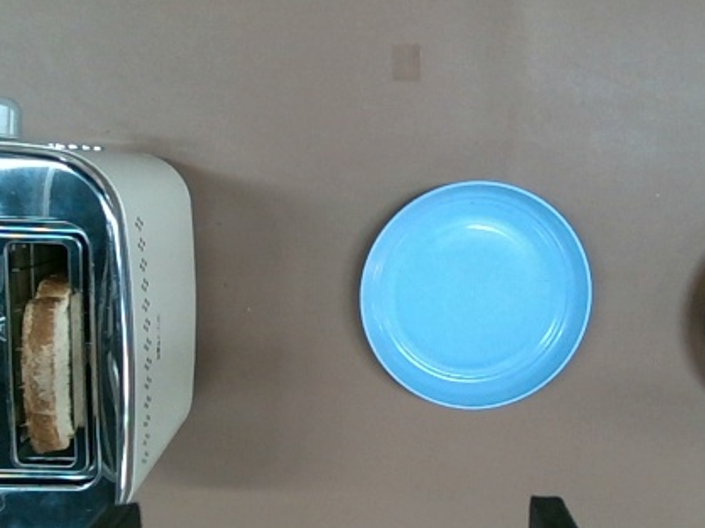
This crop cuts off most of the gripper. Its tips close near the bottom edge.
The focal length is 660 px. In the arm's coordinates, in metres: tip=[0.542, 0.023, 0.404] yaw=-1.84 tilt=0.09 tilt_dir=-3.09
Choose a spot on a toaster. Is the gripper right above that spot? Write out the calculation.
Toaster: at (2, 210)
Going straight down, the gripper lands at: (356, 258)
Error right in the image ≈ -0.200 m
Error up in the image ≈ 0.063 m
Image right, in the arm's axes = (cos(yaw), sin(yaw)) = (cos(-1.84), sin(-1.84)) = (-0.266, -0.964)
Image up, in the arm's axes = (-sin(yaw), cos(yaw)) = (0.964, -0.266)
Move = error right · image right + error up · image up = -0.200 · (-0.266, -0.964) + 0.063 · (0.964, -0.266) = (0.114, 0.176) m
New position = tip + move = (0.542, 0.023) + (0.114, 0.176) = (0.656, 0.199) m
Length of the move = √(0.114² + 0.176²) = 0.210 m
Lined up (within 0.02 m)? 0.210 ≥ 0.02, so no
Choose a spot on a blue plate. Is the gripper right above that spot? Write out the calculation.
Blue plate: at (474, 277)
Going straight down, the gripper lands at: (356, 258)
Error right in the image ≈ 0.101 m
Error up in the image ≈ -0.018 m
Image right, in the arm's axes = (cos(yaw), sin(yaw)) = (cos(-1.84), sin(-1.84)) = (-0.266, -0.964)
Image up, in the arm's axes = (-sin(yaw), cos(yaw)) = (0.964, -0.266)
Move = error right · image right + error up · image up = 0.101 · (-0.266, -0.964) + (-0.018) · (0.964, -0.266) = (-0.044, -0.093) m
New position = tip + move = (0.542, 0.023) + (-0.044, -0.093) = (0.498, -0.070) m
Length of the move = √((-0.044)² + (-0.093)²) = 0.103 m
Lined up (within 0.02 m)? 0.103 ≥ 0.02, so no
